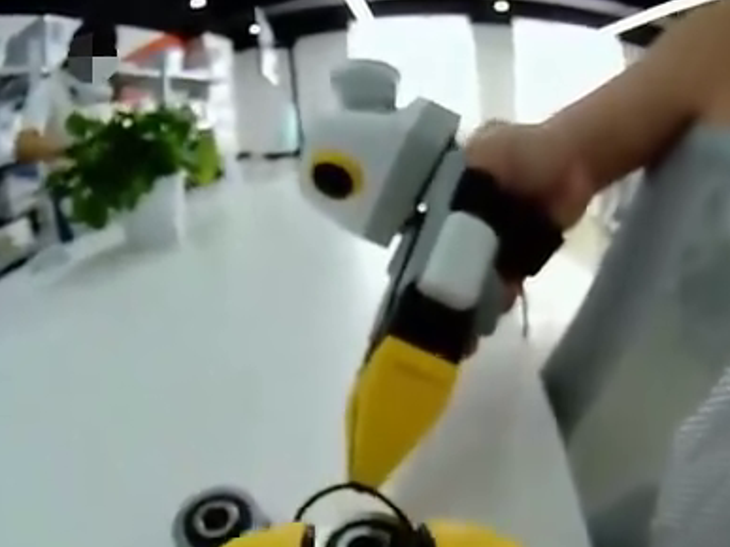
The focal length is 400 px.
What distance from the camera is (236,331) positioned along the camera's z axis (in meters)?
0.337

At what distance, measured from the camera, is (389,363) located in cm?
12.6

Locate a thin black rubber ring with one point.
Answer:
(355,487)

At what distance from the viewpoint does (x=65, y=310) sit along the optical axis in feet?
1.477

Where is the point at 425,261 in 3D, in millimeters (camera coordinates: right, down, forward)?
(21, -5, 140)

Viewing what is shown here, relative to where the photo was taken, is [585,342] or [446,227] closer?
[446,227]

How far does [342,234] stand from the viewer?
2.019 ft

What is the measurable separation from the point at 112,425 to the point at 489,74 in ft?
17.183

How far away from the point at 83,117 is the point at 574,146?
80.9 cm

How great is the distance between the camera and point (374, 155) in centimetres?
17.8

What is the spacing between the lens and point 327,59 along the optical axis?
15.522 ft

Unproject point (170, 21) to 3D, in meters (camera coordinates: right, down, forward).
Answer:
(-2.023, -2.821, 3.344)

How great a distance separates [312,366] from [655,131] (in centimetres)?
27.3

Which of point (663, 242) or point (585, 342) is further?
point (585, 342)

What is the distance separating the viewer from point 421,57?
4.515 metres

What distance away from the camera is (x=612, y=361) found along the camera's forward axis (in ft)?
0.682

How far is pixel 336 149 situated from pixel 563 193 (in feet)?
0.396

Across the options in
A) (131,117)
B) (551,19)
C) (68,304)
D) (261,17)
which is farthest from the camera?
(551,19)
